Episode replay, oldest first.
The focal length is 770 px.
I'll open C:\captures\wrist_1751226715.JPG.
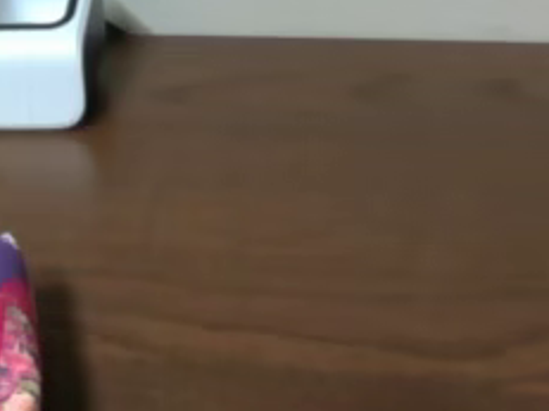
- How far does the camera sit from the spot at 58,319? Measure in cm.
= 34.7
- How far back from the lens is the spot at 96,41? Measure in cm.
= 50.6
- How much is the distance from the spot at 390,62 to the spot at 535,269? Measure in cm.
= 23.2
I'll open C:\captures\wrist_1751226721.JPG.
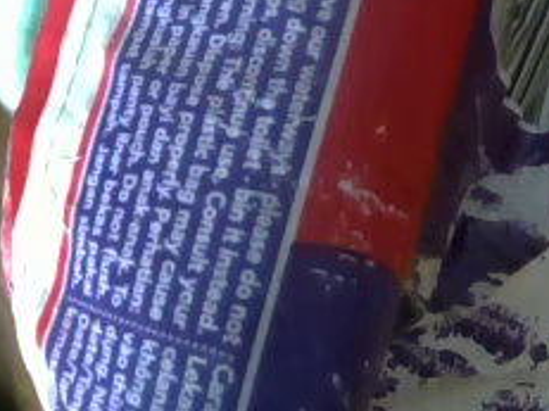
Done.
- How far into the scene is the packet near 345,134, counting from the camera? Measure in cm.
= 5.9
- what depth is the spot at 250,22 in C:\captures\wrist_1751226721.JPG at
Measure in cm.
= 6.0
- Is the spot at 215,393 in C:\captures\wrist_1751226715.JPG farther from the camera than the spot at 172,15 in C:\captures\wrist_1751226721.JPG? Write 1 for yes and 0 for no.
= 1
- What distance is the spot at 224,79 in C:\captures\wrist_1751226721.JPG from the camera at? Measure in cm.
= 6.0
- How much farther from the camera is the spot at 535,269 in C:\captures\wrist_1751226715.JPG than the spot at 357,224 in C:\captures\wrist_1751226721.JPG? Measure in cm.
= 31.8
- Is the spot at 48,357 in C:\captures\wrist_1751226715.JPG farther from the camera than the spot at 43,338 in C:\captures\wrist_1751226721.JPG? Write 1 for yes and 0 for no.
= 1
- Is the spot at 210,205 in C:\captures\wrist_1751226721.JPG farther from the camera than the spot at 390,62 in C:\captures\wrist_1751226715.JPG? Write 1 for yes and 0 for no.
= 0
